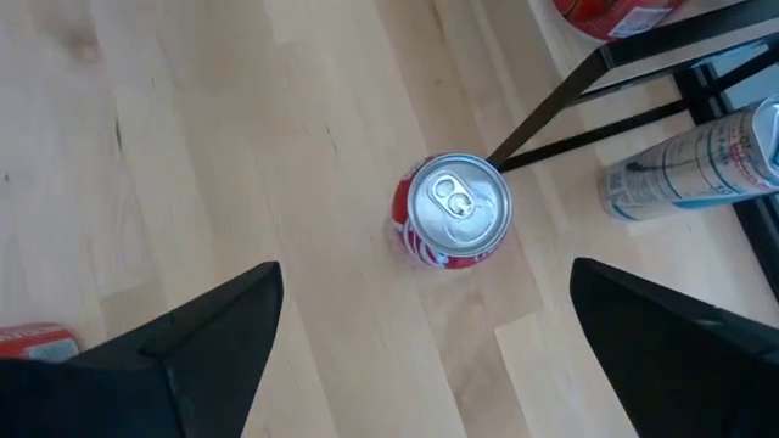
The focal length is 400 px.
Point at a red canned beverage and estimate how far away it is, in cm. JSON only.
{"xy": [450, 218], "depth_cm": 20.4}
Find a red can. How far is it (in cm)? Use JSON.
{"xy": [610, 18], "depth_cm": 17.6}
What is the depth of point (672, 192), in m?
0.266
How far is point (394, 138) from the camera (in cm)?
33.6
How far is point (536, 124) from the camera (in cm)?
22.6
